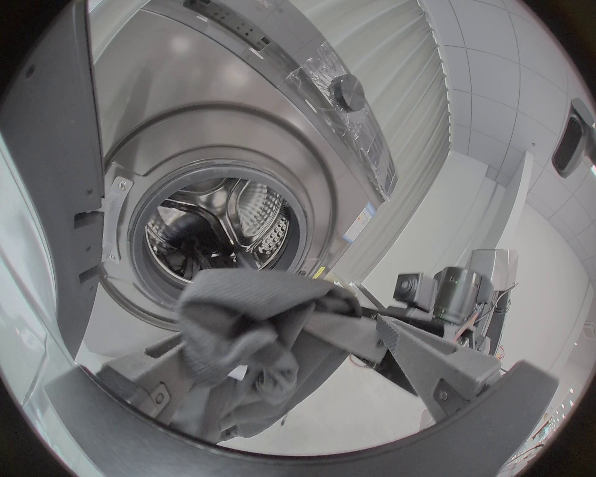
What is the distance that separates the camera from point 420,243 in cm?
198.3

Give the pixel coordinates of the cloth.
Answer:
(248, 310)

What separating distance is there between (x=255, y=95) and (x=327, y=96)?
0.097m

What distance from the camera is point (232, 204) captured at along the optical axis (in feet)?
1.619

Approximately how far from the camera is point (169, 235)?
453 mm

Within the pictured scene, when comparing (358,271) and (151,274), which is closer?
(151,274)

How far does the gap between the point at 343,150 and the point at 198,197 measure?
0.413 meters

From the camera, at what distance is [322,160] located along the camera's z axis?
0.243 m

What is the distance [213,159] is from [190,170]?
31mm

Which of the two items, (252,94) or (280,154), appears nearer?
(252,94)

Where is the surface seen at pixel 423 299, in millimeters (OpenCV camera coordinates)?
(101, 49, 104)

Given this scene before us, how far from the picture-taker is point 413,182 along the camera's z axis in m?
1.624

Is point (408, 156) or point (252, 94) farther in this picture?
point (408, 156)

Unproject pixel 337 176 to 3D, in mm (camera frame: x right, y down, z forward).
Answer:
(72, -111, 273)

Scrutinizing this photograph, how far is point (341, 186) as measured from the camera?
29.1cm

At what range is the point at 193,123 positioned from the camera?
0.454ft

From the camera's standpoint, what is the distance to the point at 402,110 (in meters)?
0.915

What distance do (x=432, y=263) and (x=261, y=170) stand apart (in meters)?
2.592
